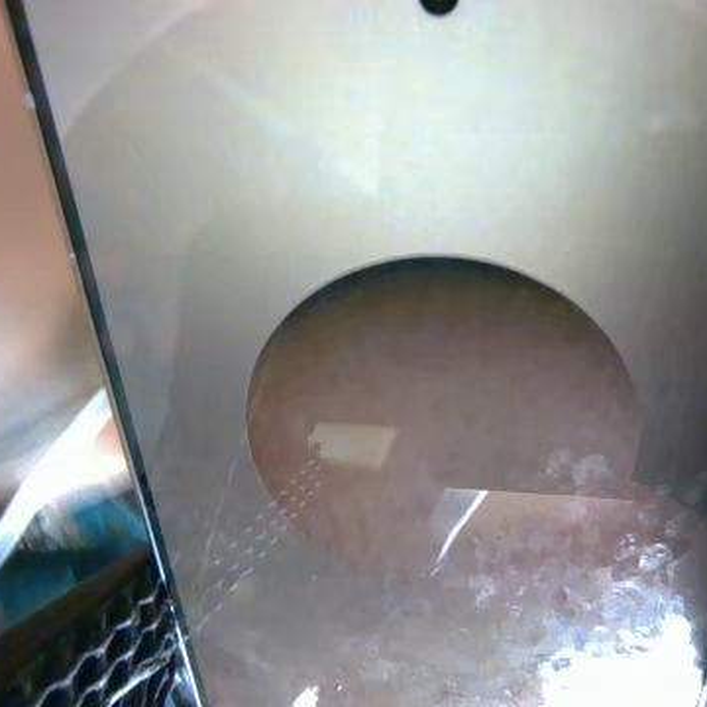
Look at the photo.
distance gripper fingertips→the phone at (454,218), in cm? 5.5cm
